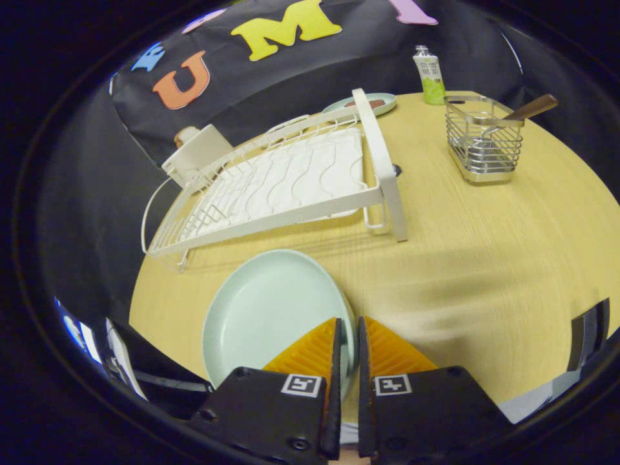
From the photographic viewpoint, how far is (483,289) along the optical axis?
0.386 ft

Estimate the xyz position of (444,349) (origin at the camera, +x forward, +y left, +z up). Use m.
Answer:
(0.106, -0.093, -0.101)

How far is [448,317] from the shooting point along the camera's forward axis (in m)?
0.121

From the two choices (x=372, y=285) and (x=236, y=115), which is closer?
(x=372, y=285)

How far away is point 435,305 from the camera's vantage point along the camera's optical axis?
0.132m

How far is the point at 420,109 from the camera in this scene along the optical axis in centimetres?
35.6

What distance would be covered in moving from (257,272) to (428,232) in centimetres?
18.2

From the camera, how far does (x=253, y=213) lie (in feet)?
1.031

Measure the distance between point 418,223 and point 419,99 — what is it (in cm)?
50.7

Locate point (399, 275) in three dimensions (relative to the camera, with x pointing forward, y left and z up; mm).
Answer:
(164, -76, -43)

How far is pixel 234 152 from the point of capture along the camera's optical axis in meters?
0.375

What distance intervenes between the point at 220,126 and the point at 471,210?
91.0 centimetres

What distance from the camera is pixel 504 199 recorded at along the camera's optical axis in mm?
151

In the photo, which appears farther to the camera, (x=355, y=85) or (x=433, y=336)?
(x=355, y=85)

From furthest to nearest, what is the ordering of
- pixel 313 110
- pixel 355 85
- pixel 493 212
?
pixel 313 110 → pixel 355 85 → pixel 493 212

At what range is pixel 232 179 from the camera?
0.441 meters

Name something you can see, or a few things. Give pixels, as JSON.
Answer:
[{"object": "pale green plate", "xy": [266, 316]}, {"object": "metal wire basket", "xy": [484, 138]}, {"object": "small upright bottle", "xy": [429, 74]}, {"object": "white wire dish rack", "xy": [275, 184]}, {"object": "spoon", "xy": [524, 111]}]

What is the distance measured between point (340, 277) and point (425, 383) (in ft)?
0.465
